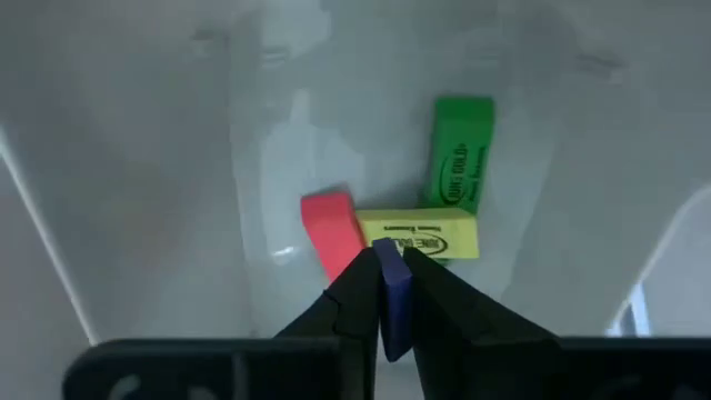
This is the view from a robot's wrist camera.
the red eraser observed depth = 15.3 cm
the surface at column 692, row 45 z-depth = 12.8 cm
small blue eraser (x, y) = column 390, row 291
